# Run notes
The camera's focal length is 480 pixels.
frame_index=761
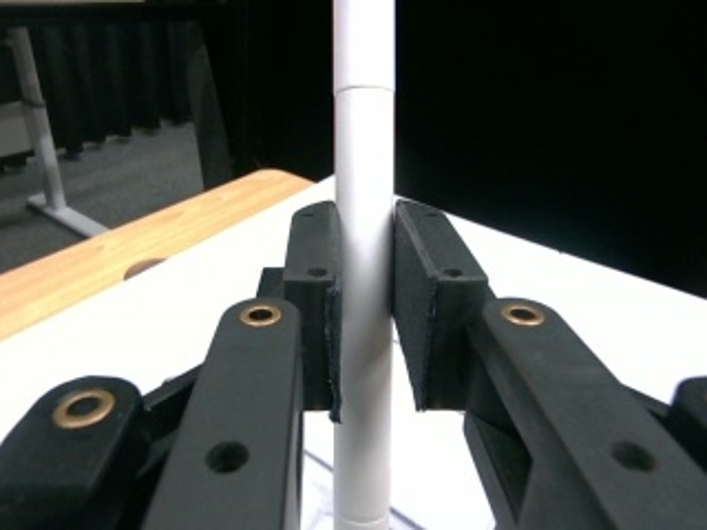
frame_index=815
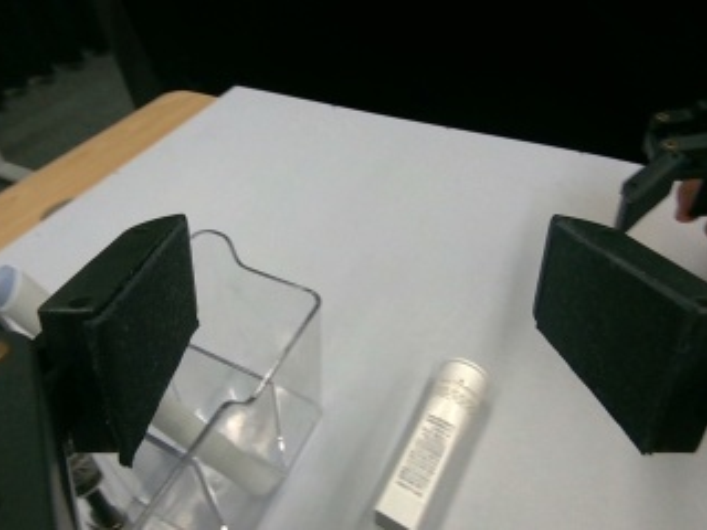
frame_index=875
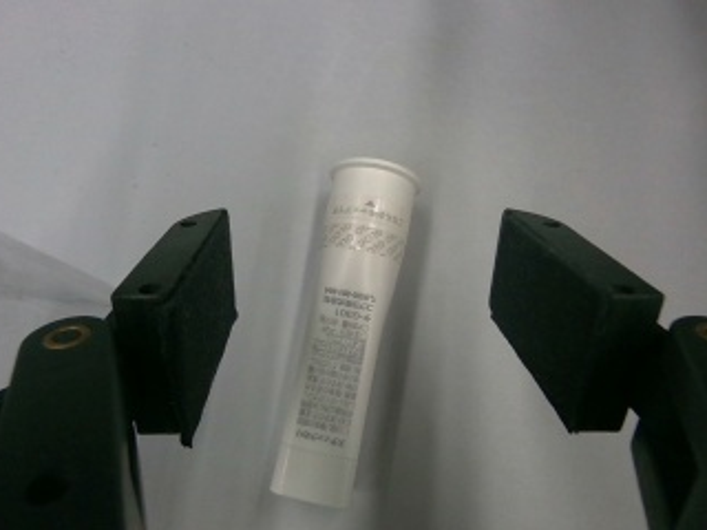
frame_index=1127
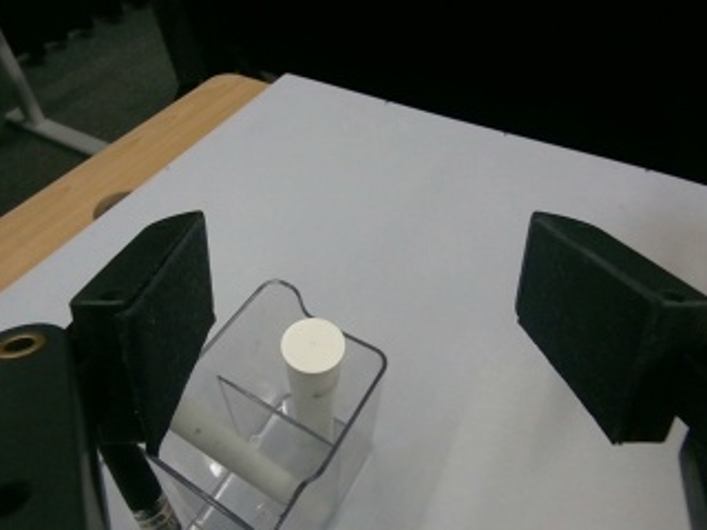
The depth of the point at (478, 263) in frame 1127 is 0.354 m.
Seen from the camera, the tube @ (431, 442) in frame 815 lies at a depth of 0.224 m.
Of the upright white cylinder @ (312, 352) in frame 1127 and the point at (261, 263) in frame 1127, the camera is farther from the point at (261, 263) in frame 1127.
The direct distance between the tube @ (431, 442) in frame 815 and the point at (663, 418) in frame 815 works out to 0.162 m.
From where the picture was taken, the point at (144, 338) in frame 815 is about 0.081 m away.
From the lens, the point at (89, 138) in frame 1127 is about 1.489 m away.
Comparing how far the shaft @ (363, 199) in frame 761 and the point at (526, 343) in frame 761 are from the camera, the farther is the shaft @ (363, 199) in frame 761.
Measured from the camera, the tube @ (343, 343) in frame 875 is 0.122 m away.
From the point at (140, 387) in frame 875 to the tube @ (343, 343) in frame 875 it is 0.057 m.
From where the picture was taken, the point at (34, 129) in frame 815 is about 1.749 m away.
